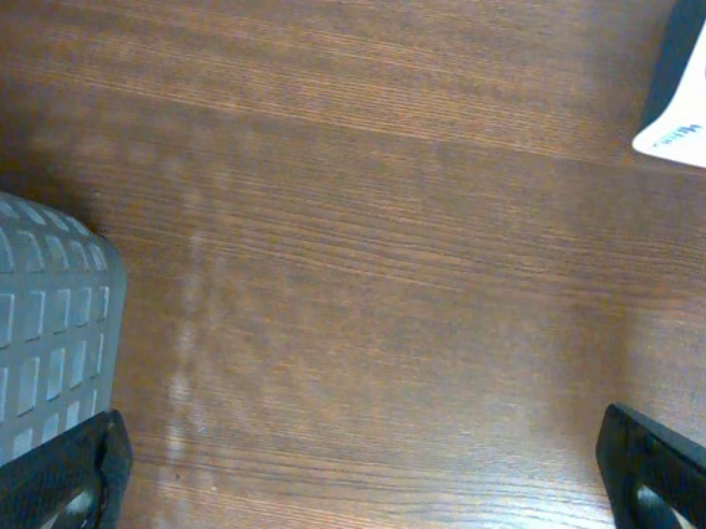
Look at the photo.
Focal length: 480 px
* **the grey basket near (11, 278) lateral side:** Left
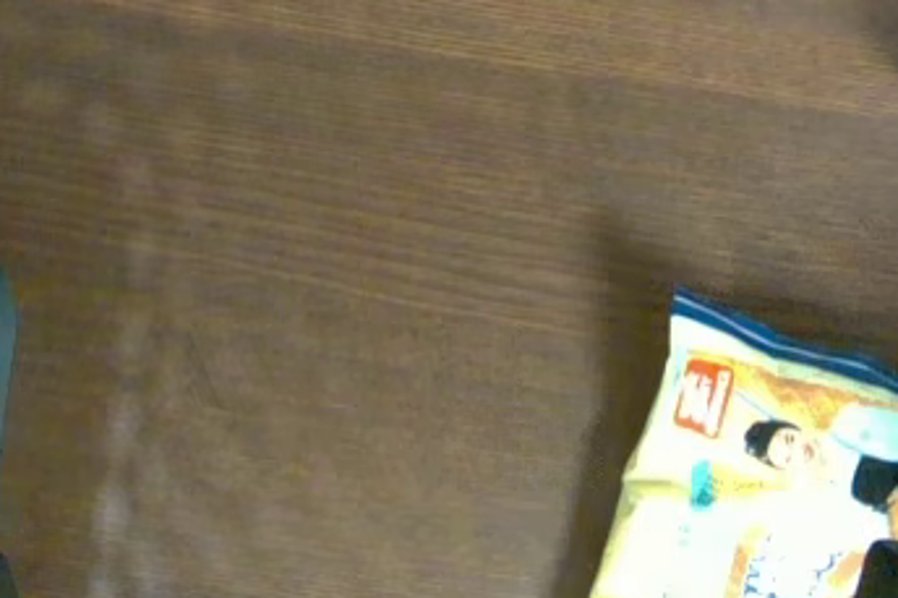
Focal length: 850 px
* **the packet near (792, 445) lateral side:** Right
